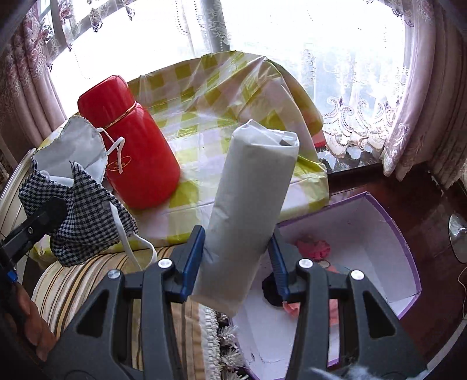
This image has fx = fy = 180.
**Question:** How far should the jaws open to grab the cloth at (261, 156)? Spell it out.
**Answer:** thirty-seven millimetres

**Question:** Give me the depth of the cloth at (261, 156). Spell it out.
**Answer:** ninety-one millimetres

